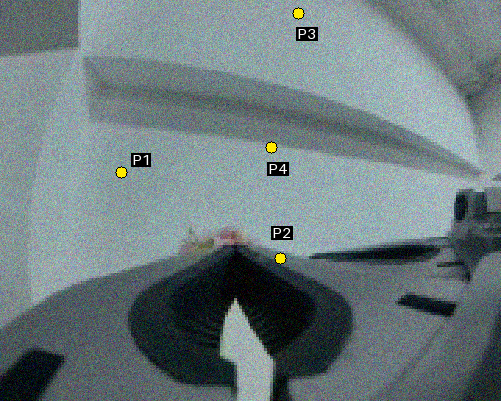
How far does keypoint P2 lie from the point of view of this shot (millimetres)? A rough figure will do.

101 mm

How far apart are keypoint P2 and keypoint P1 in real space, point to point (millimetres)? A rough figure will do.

575 mm

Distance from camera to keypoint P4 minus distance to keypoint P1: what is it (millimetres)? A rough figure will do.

181 mm

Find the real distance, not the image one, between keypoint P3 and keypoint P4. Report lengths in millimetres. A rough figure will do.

646 mm

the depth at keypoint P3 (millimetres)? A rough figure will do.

559 mm

